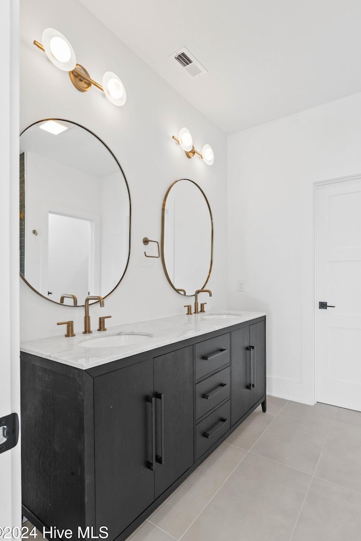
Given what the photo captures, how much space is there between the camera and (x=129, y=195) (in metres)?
2.00

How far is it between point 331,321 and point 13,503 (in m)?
2.71

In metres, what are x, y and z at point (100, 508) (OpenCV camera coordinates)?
(-0.29, 0.88, 1.11)

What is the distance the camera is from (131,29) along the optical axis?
1.90 metres

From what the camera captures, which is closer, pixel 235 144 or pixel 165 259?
pixel 165 259

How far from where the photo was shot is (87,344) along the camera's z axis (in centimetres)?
155

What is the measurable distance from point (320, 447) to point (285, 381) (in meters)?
0.81

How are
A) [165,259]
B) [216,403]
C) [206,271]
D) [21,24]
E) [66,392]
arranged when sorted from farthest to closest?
[206,271] → [165,259] → [216,403] → [21,24] → [66,392]

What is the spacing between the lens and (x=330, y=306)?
107 inches

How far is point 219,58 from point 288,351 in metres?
2.44

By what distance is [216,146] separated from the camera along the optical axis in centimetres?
307

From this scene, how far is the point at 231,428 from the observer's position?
203 cm

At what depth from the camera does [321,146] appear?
2.70 m

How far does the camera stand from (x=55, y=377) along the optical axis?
3.81ft

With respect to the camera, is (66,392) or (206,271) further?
(206,271)

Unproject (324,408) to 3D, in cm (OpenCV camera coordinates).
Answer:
(123, 119, 261)

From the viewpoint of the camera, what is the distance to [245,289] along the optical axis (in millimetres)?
3092

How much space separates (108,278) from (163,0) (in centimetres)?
158

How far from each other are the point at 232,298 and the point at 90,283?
1796mm

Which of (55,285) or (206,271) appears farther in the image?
(206,271)

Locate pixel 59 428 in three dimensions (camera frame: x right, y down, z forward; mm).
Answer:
(-458, 602, 1145)

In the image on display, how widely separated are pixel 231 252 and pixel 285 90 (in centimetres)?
148

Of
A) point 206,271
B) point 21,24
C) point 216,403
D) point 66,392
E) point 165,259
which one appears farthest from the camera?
point 206,271
